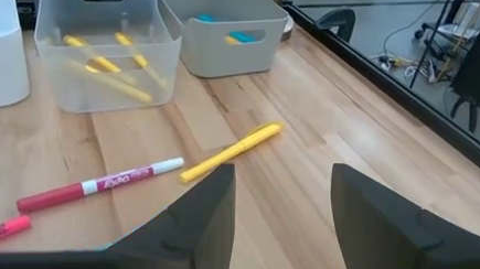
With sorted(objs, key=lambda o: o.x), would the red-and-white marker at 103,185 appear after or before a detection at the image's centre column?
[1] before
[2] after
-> 1
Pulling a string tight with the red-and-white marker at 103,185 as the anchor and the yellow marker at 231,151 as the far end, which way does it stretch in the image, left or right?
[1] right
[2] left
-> 1
